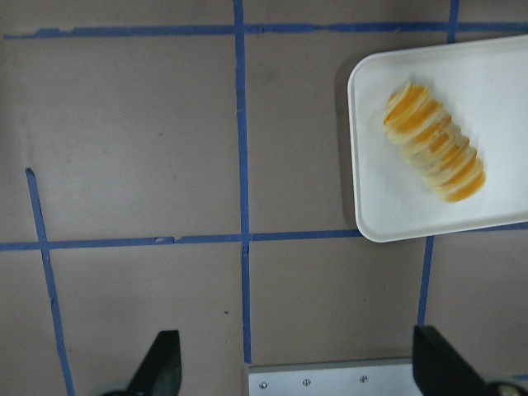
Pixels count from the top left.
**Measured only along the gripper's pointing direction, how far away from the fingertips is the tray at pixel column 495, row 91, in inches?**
12.1

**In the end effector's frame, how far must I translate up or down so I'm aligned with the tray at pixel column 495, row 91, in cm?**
up by 14.9

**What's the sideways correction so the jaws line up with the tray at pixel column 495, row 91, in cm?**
right by 25.6

